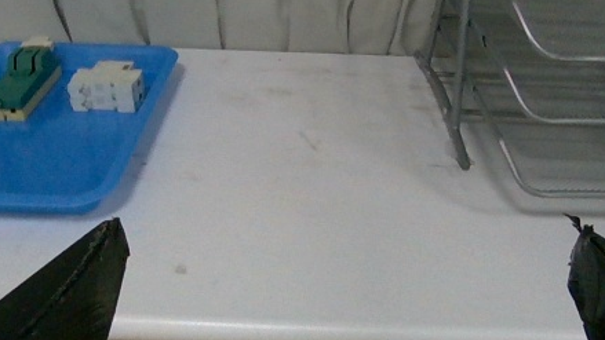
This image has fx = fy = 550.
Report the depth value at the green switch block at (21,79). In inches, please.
About 25.3 in.
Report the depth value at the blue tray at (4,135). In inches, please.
About 23.4 in.
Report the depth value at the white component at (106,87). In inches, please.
About 24.7 in.
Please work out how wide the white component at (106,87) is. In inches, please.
About 3.3 in.
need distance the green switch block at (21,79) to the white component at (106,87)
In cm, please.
About 10.7 cm.
